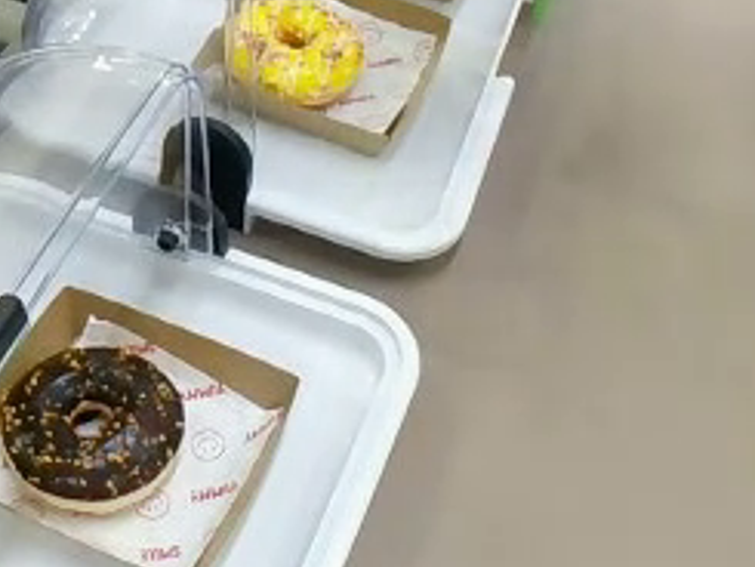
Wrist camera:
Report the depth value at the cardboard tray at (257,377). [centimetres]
59.3 centimetres.
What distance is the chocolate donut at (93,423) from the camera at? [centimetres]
56.5 centimetres.
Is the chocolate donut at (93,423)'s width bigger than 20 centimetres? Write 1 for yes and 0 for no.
0
